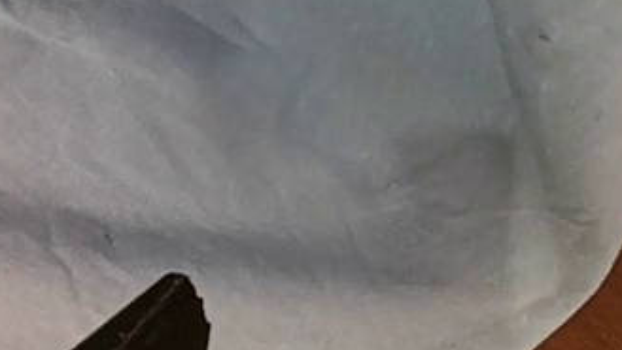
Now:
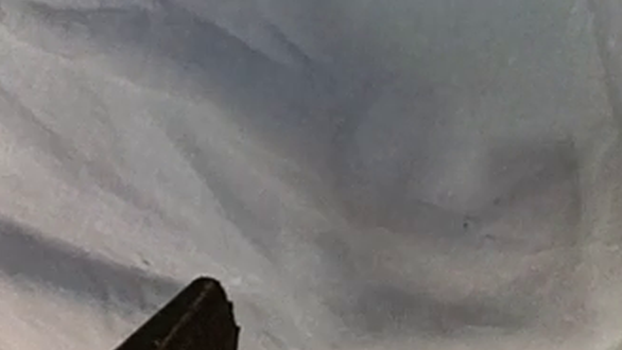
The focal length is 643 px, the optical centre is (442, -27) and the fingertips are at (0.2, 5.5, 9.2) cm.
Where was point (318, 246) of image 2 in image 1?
[264, 213]
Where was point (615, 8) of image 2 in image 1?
[509, 1]
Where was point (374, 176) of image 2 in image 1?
[314, 146]
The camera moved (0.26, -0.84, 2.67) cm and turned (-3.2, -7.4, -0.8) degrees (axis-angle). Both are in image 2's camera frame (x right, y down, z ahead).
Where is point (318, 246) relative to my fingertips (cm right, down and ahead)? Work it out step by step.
Match in image 1: (264, 213)
Lens distortion: large, but it has little effect on this depth
With the camera's turn undone = (264, 213) rotated by (3.2, 7.4, 0.8) degrees = (350, 165)
Disparity in y = 165 - 246 = -81 px
Pixels from centre = 165 - (-27) = 192 px
Depth = (focal length * move down - pixels from centre * move ahead) / disparity = (643 * (-0.84) - 192 * 2.67) / (-81) = (-540.12 - 512.64) / (-81) = -1052.76 / (-81) = 13.0 cm
Right of the camera ≈ -2.7 cm
Down from the camera ≈ 6.0 cm
Offset = (right, down, depth) - fingertips = (-2.7, 6.0, 13.0) - (0.2, 5.5, 9.2) = (-2.9, 0.5, 3.8) cm
Between the fingers? no
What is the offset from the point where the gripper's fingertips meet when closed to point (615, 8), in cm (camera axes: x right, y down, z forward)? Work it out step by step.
Match in image 1: (509, 1)
Lens distortion: small
With the camera's turn undone = (509, 1) rotated by (3.2, 7.4, 0.8) degrees = (594, -33)
Disparity in y = -33 - 8 = -41 px
Pixels from centre = -33 - (-27) = -6 px
Depth = (focal length * move down - pixels from centre * move ahead) / disparity = (643 * (-0.84) - (-6) * 2.67) / (-41) = (-540.12 - (-16.02)) / (-41) = -524.1 / (-41) = 12.8 cm
Right of the camera = (x - centre x) * depth / focal length = (615 - 442) * 12.8 / 643 = 3.4 cm
Down from the camera = (y - centre y) * depth / focal length = (8 - (-27)) * 12.8 / 643 = 0.7 cm
Offset = (right, down, depth) - fingertips = (3.4, 0.7, 12.8) - (0.2, 5.5, 9.2) = (3.2, -4.8, 3.6) cm
Between the fingers? no
